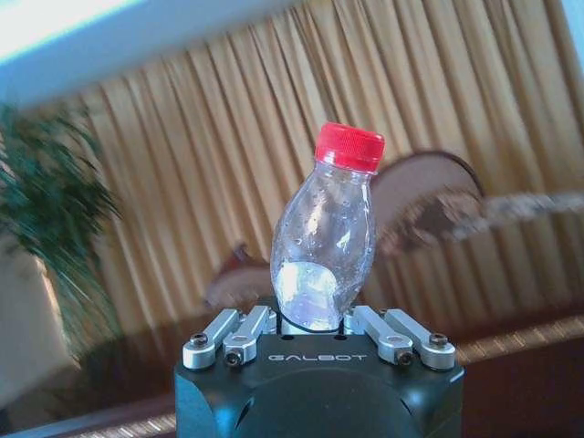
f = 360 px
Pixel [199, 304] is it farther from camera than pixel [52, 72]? yes
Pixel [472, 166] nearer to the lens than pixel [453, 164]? no
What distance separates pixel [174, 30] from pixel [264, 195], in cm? 121 cm
